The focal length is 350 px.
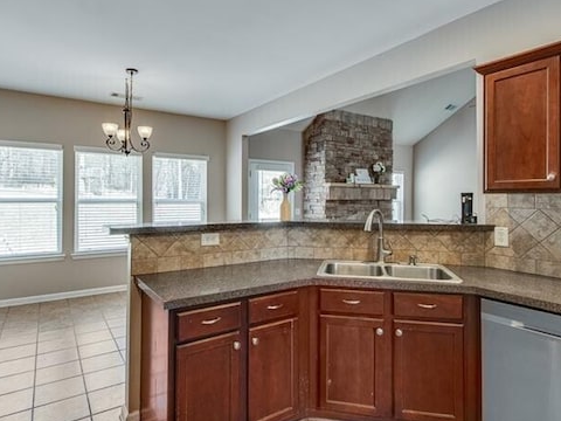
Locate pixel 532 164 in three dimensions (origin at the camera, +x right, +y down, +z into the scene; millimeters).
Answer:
(1398, -258, 1914)

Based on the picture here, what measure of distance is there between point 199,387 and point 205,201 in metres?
4.52

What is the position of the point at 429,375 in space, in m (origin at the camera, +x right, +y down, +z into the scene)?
(0.85, 0.94, 2.03)

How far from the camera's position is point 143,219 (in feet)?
18.1

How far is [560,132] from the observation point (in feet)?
5.92

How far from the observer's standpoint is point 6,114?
450 centimetres

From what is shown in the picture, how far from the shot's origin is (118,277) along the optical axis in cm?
536

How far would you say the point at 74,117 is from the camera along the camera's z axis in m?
4.94

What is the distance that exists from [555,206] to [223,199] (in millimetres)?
4996

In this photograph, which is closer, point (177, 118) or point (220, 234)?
point (220, 234)

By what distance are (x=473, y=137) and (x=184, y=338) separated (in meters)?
7.89

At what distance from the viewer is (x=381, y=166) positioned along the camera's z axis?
689 cm

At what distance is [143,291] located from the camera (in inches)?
84.2

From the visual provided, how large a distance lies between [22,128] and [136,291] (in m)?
3.79

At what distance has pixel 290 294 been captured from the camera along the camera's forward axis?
6.96 feet

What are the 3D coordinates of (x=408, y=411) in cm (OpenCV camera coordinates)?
(74, 116, 207)

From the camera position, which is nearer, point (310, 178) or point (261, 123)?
point (261, 123)

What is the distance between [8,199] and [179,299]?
414cm

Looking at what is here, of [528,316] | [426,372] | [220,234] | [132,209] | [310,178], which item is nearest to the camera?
[528,316]

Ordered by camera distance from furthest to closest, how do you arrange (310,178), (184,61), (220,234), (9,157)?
(310,178)
(9,157)
(184,61)
(220,234)

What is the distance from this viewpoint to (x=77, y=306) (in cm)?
459

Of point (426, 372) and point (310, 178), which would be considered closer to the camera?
point (426, 372)

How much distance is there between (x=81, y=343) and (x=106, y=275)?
1.94m
